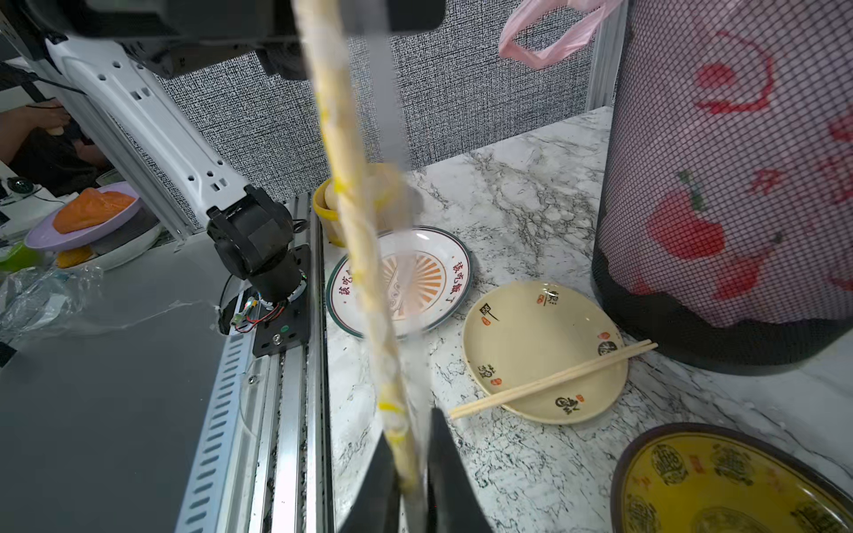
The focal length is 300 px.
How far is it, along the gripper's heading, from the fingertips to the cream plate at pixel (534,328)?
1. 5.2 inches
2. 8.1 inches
2. 8.1 inches
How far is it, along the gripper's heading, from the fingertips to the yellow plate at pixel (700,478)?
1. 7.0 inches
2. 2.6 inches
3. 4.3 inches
2. 2.6 inches
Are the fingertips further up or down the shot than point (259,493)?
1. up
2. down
1. up
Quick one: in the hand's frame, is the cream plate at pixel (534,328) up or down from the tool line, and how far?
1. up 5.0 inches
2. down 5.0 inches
2. down 5.0 inches
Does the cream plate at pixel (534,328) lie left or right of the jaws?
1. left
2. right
2. right
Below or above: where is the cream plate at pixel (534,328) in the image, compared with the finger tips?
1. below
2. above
2. above
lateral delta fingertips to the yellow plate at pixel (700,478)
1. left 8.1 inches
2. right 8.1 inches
2. right 8.1 inches
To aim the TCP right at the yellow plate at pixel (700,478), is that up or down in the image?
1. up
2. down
2. down
